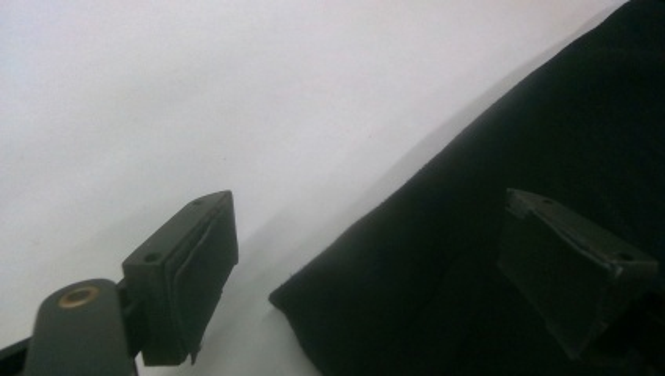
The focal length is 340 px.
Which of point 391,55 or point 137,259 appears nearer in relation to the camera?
point 137,259

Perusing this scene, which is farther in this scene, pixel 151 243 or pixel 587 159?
pixel 587 159

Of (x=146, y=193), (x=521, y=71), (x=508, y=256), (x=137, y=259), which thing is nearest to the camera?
(x=137, y=259)

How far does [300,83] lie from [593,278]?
0.433 ft

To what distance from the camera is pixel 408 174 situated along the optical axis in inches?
5.81

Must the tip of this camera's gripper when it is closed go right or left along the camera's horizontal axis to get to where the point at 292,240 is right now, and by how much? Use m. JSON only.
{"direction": "left", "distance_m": 0.025}

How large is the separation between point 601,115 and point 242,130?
0.570 feet

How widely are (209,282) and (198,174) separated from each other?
0.064 m

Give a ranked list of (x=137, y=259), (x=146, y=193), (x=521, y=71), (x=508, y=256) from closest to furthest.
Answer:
(x=137, y=259) → (x=508, y=256) → (x=146, y=193) → (x=521, y=71)

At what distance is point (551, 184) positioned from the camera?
14.2cm

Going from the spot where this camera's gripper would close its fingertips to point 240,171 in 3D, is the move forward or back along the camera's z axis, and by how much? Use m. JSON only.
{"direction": "forward", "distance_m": 0.021}

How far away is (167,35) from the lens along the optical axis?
0.158 m

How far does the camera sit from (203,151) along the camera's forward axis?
13.6cm

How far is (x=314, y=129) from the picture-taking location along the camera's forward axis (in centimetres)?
15.0

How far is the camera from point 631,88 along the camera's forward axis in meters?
0.179

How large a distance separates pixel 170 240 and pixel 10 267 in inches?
3.15

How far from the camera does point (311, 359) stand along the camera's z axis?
99 mm

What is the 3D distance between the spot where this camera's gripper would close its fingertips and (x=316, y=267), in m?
0.028

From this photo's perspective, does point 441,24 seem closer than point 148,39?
No

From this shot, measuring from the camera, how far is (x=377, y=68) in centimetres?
17.2

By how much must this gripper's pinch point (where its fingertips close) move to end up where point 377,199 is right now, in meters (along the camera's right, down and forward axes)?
(0.009, -0.003, 0.027)

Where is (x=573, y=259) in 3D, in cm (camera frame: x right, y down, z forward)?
(5.0, 1.5, 7.0)

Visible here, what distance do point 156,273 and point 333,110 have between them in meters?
0.112

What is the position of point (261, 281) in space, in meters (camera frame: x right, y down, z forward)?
(-0.025, 0.032, 0.119)

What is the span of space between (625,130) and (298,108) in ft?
0.529

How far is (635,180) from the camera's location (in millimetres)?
155

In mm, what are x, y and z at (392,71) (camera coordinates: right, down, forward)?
(31, -60, 173)
